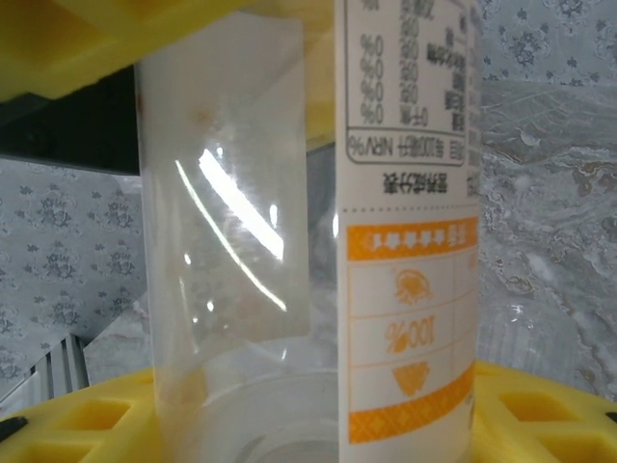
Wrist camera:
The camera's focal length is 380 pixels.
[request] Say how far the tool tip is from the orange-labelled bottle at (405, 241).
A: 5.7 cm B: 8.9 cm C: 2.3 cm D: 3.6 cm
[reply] A
